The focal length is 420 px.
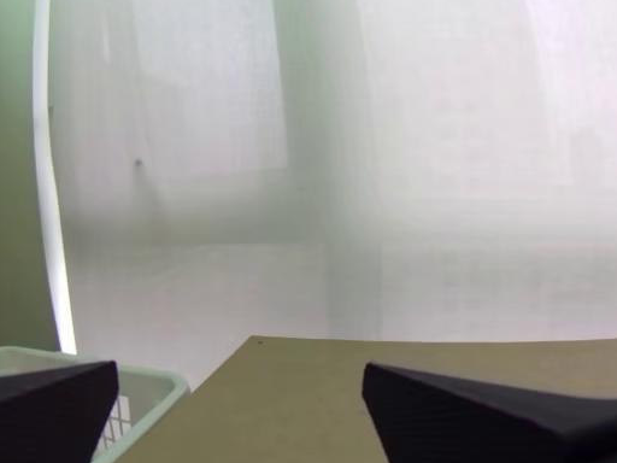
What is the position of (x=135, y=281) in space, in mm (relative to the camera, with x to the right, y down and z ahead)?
(-299, 85, 674)

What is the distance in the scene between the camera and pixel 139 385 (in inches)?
18.86

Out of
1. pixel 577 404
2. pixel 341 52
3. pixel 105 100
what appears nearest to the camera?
pixel 577 404

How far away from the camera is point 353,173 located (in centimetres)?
59.1

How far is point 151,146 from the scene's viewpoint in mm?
638

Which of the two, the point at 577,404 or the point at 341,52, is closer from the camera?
the point at 577,404

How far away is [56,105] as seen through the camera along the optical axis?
666mm

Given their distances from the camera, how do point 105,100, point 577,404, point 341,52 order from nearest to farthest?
point 577,404
point 341,52
point 105,100

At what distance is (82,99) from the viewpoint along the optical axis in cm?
65.3

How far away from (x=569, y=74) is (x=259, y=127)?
0.49m

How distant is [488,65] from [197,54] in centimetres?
44.6

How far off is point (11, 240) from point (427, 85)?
2.745 feet

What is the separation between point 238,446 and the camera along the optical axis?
318 mm

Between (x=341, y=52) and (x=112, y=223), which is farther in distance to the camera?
(x=112, y=223)

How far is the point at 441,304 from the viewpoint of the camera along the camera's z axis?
1.931 feet

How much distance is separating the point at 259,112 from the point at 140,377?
0.41 meters

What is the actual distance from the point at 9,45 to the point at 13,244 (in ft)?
1.45

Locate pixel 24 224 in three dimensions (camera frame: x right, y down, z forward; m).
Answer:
(-0.567, -0.025, 0.699)

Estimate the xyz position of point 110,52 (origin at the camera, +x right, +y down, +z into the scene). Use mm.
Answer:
(-337, -330, 632)

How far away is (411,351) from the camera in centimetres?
51.2

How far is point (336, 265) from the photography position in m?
0.61

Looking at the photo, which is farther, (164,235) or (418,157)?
(164,235)

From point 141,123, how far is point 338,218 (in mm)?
357
